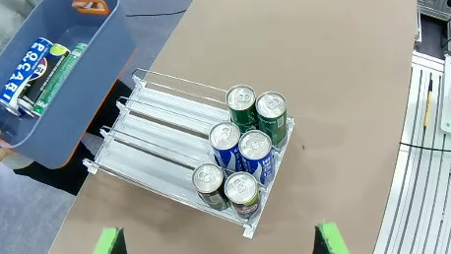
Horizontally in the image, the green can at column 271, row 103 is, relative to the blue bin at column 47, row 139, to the right.
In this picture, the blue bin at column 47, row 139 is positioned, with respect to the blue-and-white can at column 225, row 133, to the left.
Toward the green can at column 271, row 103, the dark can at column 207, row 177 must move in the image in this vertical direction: up.
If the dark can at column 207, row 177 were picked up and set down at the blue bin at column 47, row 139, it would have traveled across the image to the left.
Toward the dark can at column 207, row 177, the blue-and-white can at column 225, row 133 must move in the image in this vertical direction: down.
